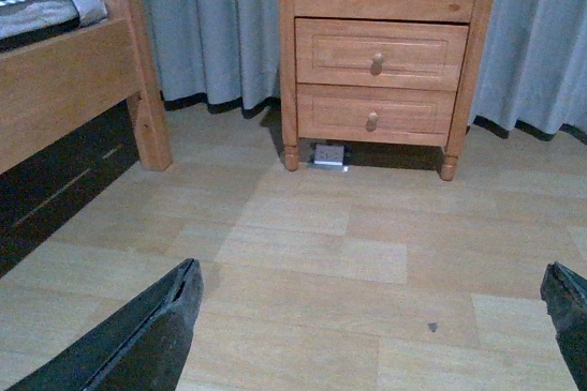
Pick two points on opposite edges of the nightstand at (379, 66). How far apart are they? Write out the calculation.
Actual size ≈ 42.6 cm
Edges: (281, 60), (476, 72)
Size in pixels = √((476 − 281)² + (72 − 60)²) = 195 px
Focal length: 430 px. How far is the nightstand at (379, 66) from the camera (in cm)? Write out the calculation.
Distance from the camera = focal length × actual size / size in pixels = 430 × 42.6 / 195 = 93.9 cm
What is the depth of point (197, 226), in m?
0.950
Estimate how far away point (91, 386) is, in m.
0.064
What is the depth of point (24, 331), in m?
0.693
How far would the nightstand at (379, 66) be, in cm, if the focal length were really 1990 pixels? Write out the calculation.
Distance from the camera = focal length × actual size / size in pixels = 1990 × 42.6 / 195 = 434.7 cm
